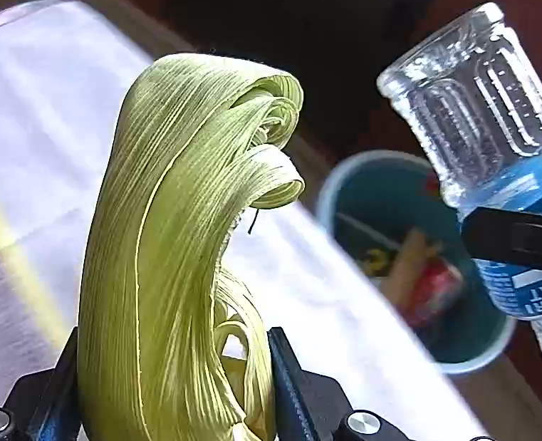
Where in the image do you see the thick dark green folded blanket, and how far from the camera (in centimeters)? I can't find the thick dark green folded blanket in this picture.
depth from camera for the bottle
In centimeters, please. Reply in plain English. The camera is 12.7 cm from the bottle.
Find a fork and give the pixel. There isn't a fork in this view.
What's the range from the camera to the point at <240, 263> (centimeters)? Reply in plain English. Around 26.2 cm.
